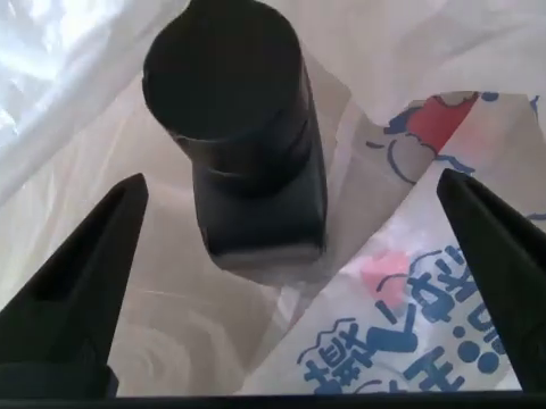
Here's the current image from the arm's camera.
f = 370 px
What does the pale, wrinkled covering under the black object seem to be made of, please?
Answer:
Thin plastic film
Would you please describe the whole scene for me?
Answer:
A black, bottle-like object with a rounded top section is in the upper middle of the view, with dark gripper fingers at the left and right edges. Beneath it is a pale, wrinkled covering, and on the right there is blue printed writing with some red and pink patches.
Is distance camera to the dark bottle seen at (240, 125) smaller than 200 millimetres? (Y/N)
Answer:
Y
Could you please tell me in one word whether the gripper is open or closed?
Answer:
Open
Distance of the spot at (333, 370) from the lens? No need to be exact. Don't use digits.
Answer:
one hundred sixty-six millimetres
